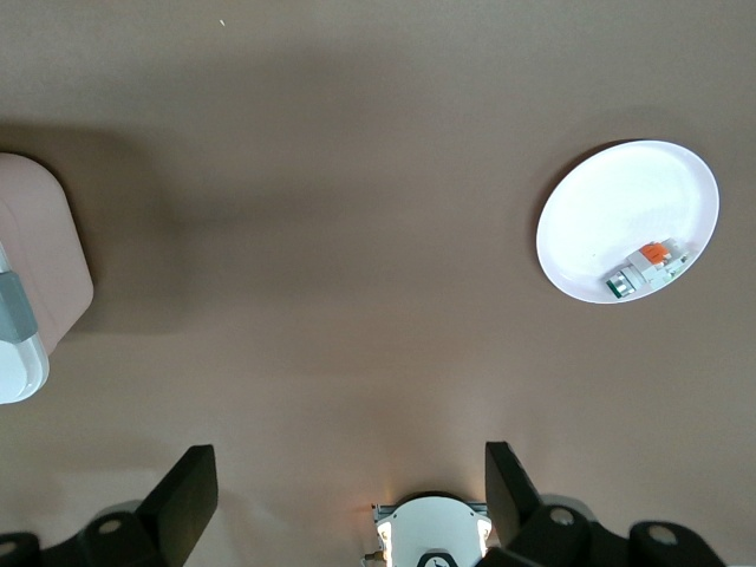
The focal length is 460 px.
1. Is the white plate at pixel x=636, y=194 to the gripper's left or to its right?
Right.
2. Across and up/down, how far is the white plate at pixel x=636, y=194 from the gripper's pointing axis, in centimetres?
Right: 28.2 centimeters; up: 11.8 centimeters.
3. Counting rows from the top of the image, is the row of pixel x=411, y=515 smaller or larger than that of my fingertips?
Larger.
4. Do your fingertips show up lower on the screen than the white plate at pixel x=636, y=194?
Yes.
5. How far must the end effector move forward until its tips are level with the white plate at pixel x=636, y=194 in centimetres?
32.6 centimeters.
